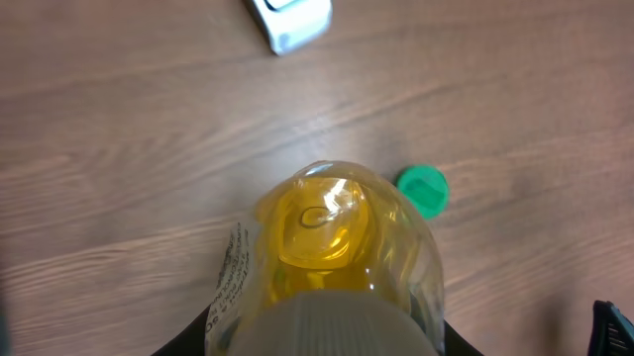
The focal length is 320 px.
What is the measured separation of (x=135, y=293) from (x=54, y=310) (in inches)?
3.63

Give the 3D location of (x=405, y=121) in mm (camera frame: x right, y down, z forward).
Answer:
(129, -86, 474)

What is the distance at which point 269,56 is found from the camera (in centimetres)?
44.9

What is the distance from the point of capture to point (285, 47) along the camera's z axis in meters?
0.437

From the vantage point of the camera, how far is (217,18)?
44.2 centimetres

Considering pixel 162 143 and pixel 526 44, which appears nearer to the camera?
pixel 162 143

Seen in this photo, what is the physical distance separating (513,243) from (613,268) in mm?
183

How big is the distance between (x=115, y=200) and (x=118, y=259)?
0.075 meters

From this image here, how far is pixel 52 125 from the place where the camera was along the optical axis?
0.401m

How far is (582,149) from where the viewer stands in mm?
518

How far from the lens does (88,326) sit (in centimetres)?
39.3

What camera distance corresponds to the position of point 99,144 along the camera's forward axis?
0.408 metres

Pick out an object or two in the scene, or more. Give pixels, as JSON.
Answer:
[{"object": "yellow bottle", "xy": [332, 251]}]

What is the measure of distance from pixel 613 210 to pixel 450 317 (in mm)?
332

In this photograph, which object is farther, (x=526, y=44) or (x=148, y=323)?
(x=526, y=44)

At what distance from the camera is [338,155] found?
455 mm

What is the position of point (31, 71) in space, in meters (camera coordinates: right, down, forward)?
(-0.362, -0.136, 0.402)
